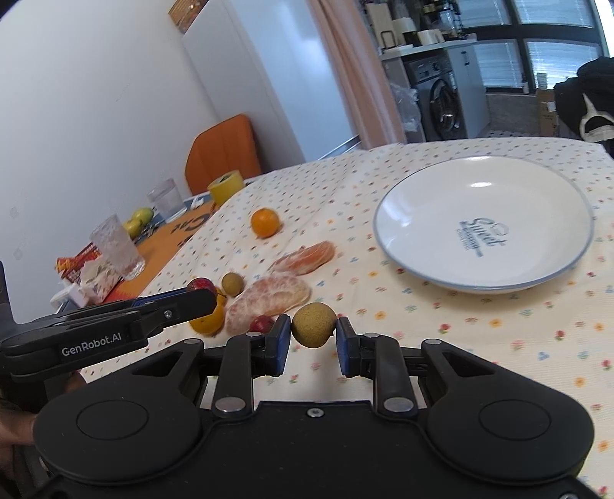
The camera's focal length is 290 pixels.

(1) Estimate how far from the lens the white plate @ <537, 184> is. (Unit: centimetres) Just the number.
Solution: 22.2
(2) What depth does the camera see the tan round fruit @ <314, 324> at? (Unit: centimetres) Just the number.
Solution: 13.4
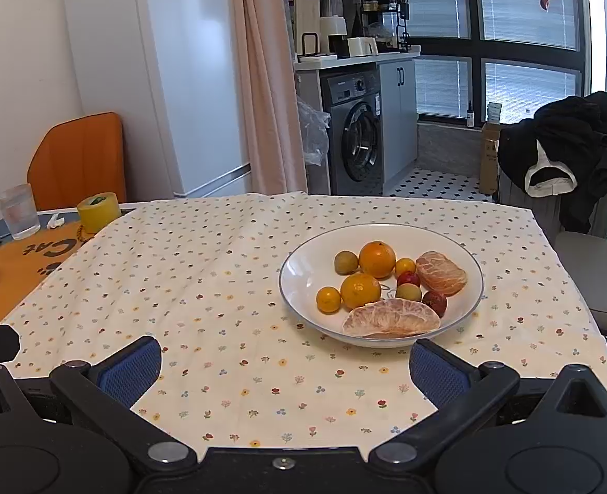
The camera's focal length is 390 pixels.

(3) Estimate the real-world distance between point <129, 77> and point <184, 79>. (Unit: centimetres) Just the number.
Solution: 18.6
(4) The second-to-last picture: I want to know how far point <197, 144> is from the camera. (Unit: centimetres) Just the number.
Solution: 124.9
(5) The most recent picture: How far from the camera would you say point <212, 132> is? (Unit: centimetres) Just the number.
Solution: 121.5
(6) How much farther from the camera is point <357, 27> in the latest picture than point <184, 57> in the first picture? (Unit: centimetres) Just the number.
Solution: 147.7
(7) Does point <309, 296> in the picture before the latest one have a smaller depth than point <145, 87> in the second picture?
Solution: yes
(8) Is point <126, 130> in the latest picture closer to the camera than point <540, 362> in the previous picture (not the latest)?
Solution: no
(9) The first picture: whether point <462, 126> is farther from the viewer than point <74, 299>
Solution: yes
